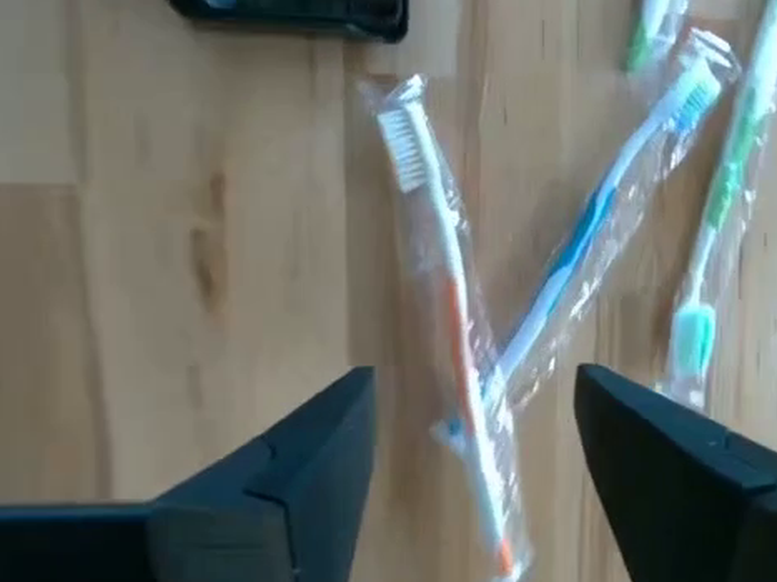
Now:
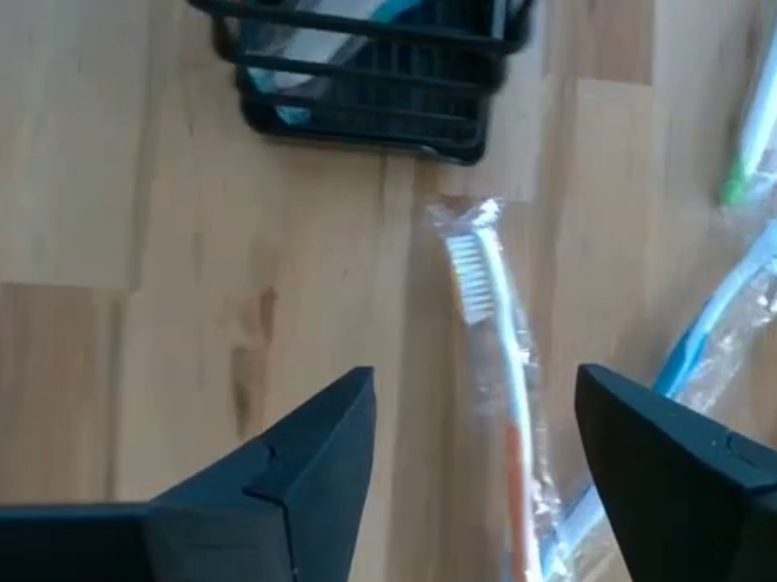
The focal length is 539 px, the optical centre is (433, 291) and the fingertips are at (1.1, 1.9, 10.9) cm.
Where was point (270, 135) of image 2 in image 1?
[196, 19]
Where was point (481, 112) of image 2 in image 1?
out of view
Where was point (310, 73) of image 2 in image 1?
out of view
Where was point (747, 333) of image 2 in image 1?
[649, 187]
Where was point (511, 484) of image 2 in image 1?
[452, 331]
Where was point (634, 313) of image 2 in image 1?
[551, 175]
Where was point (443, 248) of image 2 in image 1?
[376, 124]
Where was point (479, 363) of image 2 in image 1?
[416, 227]
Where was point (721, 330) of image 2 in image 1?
[626, 185]
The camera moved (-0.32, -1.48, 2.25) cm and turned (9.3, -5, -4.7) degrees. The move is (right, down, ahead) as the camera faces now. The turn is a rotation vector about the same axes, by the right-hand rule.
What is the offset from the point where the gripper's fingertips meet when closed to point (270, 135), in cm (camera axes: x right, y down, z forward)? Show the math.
In image 1: (196, 19)
Lens distortion: small, but there's too little parallax to triangulate reliably
Estimated depth ≈ 17.1 cm
Right of the camera = (x − centre x) × depth ÷ focal length = (270 − 433) × 17.1 ÷ 539 = -5.2 cm
Down from the camera = (y − centre y) × depth ÷ focal length = (135 − 291) × 17.1 ÷ 539 = -4.9 cm
From the fingertips = (right, down, depth) − fingertips = (-5.2, -4.9, 17.1) − (1.1, 1.9, 10.9) = (-6.3, -6.8, 6.2) cm
Between the fingers? no
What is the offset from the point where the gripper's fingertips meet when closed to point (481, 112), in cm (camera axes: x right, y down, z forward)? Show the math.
In image 1: out of view, so can't triangulate
Estimated depth ≈ 18.0 cm
Right of the camera = (x − centre x) × depth ÷ focal length = (481 − 433) × 18.0 ÷ 539 = 1.6 cm
Down from the camera = (y − centre y) × depth ÷ focal length = (112 − 291) × 18.0 ÷ 539 = -6.0 cm
From the fingertips = (right, down, depth) − fingertips = (1.6, -6.0, 18.0) − (1.1, 1.9, 10.9) = (0.5, -7.9, 7.1) cm
Between the fingers? no
